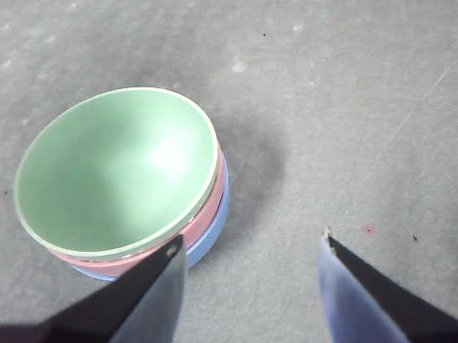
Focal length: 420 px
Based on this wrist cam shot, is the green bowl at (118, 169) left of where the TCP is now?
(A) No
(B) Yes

B

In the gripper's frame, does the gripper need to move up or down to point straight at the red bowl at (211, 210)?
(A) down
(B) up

A

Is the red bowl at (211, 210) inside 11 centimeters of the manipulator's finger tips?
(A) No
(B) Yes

A

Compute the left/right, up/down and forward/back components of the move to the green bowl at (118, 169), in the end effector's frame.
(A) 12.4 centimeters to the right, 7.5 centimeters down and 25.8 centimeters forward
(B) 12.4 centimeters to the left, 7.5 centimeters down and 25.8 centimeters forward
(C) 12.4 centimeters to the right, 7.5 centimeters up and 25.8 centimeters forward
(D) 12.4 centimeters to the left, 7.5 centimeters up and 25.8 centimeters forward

B

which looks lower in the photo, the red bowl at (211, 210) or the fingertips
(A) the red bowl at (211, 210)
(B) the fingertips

B

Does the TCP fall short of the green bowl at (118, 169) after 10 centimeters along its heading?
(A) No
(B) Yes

B

